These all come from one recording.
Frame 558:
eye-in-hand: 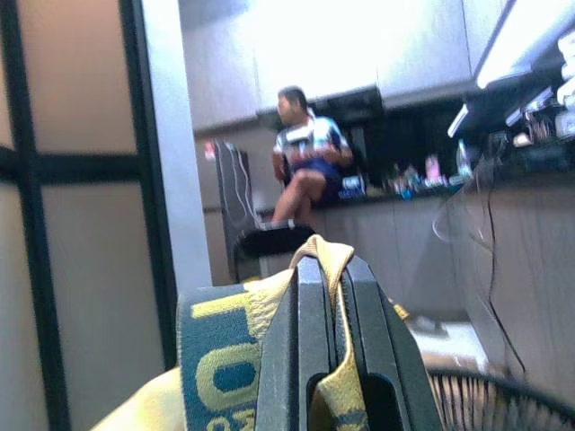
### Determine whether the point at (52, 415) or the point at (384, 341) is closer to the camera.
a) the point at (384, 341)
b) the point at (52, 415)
a)

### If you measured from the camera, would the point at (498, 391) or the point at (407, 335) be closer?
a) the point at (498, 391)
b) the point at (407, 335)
b)

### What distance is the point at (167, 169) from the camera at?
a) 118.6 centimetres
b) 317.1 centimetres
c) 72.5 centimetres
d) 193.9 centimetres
a)

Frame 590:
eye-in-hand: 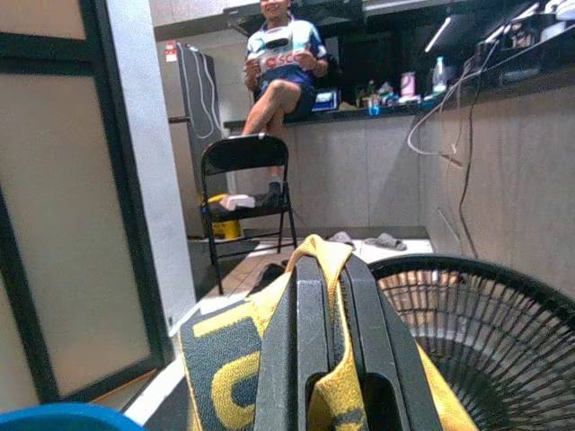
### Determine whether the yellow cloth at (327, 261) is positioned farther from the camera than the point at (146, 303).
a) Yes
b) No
b)

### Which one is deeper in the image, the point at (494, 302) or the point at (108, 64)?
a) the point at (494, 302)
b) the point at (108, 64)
b)

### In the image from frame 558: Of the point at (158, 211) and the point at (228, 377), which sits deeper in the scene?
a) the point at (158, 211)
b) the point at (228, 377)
a)

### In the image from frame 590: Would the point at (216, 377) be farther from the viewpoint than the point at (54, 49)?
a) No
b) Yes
a)

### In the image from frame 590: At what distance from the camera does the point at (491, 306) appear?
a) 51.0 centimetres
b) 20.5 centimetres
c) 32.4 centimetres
c)

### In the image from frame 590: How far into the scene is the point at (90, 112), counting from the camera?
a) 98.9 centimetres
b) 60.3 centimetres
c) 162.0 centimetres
a)

